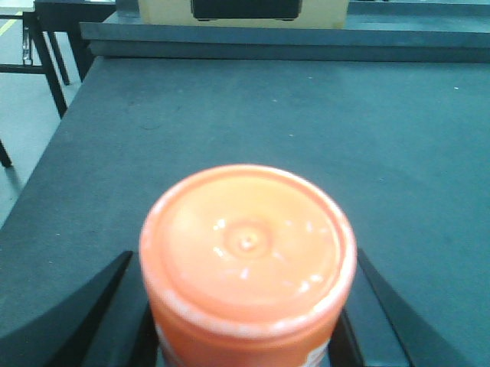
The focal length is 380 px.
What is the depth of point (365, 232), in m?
0.527
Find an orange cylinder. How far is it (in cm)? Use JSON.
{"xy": [247, 248], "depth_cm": 8.8}
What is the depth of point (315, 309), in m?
0.079
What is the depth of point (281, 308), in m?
0.079
